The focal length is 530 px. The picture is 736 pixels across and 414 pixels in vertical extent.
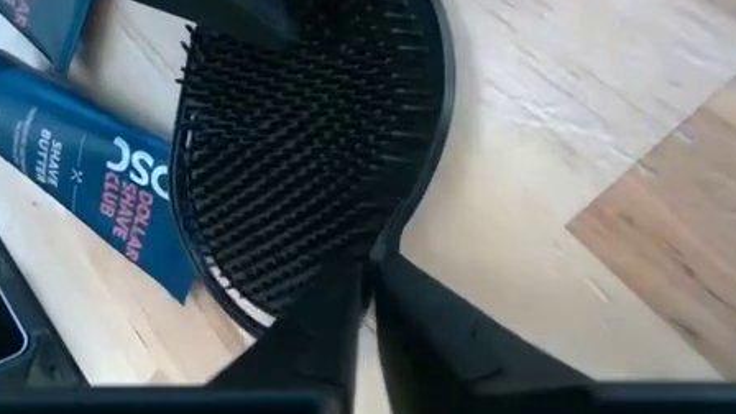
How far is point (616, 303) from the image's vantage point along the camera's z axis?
0.096m

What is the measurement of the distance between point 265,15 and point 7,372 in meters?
0.183

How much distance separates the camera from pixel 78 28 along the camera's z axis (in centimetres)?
15.0

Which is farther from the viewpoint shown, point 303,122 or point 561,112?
point 303,122

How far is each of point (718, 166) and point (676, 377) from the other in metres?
0.036

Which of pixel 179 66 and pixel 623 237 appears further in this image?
pixel 179 66

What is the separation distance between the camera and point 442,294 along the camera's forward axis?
0.084 metres

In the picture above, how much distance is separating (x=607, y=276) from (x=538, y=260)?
11 mm

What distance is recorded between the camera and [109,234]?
0.509 ft

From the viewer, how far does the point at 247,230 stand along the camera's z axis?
0.419ft

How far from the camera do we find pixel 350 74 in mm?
108

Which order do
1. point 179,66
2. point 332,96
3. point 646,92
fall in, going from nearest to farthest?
point 646,92 < point 332,96 < point 179,66

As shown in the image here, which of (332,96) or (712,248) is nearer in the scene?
(712,248)

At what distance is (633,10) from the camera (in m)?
0.084

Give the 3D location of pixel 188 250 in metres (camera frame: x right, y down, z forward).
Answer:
(-0.048, 0.011, 0.138)

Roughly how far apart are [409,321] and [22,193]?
197 mm

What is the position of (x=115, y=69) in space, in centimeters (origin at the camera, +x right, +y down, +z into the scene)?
(-7.7, -4.2, 15.4)

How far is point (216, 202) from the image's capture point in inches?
5.15

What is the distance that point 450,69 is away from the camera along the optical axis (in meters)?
0.100

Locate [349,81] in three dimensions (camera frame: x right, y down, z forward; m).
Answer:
(-0.004, -0.026, 0.108)

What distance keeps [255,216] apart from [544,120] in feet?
0.221

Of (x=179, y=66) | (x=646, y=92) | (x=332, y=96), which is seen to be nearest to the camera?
(x=646, y=92)

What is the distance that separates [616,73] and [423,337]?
0.053 meters
